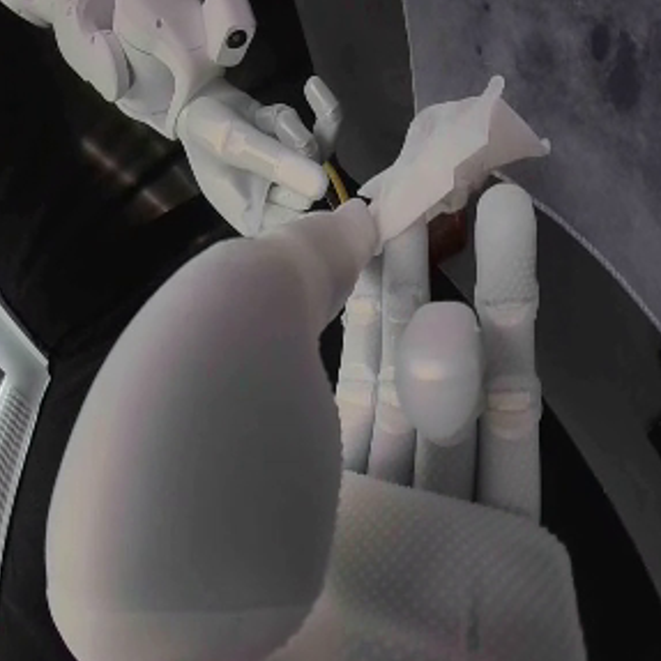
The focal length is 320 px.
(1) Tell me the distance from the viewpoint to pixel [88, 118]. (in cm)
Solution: 74
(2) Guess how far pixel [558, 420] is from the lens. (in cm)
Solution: 26
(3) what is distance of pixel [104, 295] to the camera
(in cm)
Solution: 111
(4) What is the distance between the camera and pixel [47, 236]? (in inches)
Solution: 35
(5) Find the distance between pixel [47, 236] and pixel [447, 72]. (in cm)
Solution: 138
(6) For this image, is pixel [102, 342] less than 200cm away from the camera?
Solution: Yes
